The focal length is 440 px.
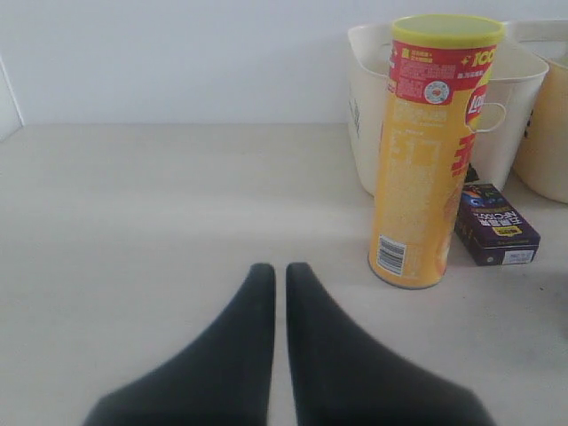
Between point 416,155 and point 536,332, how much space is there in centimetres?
16.1

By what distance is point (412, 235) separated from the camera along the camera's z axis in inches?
13.33

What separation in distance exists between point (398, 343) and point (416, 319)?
0.094 feet

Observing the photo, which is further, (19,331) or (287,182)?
(287,182)

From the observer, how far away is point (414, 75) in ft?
0.940

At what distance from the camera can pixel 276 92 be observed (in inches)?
25.72

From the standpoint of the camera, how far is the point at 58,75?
25.71 inches

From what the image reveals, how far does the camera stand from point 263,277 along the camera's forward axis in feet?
0.346

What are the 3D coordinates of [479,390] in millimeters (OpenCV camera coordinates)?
(129, 129, 288)

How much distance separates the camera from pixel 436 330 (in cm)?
33.0

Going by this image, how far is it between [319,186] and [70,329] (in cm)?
29.3

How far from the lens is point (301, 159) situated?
575 mm

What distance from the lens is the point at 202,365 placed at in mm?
67

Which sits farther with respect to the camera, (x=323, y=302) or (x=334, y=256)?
(x=334, y=256)

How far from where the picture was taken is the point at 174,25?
0.607m

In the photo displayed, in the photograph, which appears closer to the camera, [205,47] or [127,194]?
[127,194]

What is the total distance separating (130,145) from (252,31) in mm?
236

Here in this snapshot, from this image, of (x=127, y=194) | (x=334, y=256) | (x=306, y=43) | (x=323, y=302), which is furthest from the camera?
(x=306, y=43)

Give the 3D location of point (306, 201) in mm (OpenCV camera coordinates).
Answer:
(27, 9, 489)

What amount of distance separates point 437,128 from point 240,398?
0.893ft

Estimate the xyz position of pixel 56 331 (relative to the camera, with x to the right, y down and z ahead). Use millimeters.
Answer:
(-174, 107, 341)

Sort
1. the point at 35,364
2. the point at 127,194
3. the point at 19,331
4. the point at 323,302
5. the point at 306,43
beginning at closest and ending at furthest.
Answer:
1. the point at 323,302
2. the point at 35,364
3. the point at 19,331
4. the point at 127,194
5. the point at 306,43

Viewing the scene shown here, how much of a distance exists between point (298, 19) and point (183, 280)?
1.292ft
